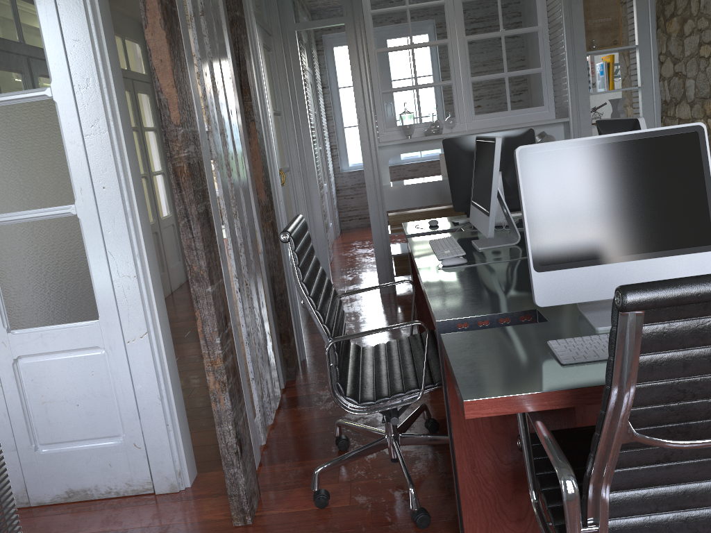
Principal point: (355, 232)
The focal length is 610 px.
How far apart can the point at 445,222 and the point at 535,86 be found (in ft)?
6.95

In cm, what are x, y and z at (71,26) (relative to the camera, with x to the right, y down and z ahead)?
(-100, -73, 216)

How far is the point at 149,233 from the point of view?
2.38m

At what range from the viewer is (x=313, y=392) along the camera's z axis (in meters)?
3.24

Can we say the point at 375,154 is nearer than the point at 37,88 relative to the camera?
No

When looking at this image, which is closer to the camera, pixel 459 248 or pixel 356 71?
pixel 459 248

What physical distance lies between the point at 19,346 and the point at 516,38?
4.21 meters

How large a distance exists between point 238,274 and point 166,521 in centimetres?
97

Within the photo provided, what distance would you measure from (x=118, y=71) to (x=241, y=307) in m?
1.05

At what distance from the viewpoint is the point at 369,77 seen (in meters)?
4.73

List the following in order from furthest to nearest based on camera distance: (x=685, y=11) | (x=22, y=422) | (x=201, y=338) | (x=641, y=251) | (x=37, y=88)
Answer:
(x=685, y=11)
(x=22, y=422)
(x=37, y=88)
(x=201, y=338)
(x=641, y=251)

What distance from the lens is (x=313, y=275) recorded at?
222cm

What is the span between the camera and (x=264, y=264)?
3.21 m

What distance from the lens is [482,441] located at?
1.69 meters

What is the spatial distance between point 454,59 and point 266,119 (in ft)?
6.98

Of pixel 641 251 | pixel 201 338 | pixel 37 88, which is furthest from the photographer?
pixel 37 88

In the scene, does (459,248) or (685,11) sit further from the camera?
(685,11)

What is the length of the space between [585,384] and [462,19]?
167 inches

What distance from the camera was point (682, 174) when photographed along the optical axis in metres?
1.56

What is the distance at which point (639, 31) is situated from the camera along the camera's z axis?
462 cm

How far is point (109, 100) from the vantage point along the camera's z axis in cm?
222

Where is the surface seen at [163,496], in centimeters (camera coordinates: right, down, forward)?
(-76, 105, 243)

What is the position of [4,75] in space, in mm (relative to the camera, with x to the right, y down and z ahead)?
(-1269, -567, 2222)
